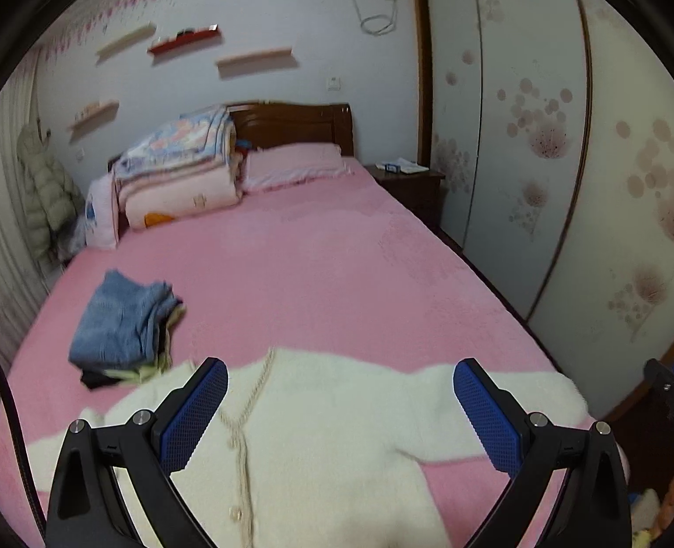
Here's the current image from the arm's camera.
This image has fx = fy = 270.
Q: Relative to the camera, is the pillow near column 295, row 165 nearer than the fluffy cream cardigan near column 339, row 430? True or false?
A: false
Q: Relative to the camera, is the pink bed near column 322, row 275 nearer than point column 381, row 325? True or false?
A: false
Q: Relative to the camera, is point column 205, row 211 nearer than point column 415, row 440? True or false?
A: false
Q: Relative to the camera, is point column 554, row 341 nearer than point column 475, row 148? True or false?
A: true
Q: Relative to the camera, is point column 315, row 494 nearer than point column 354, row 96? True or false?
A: true
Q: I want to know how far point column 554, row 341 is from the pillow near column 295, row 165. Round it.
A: 65 inches
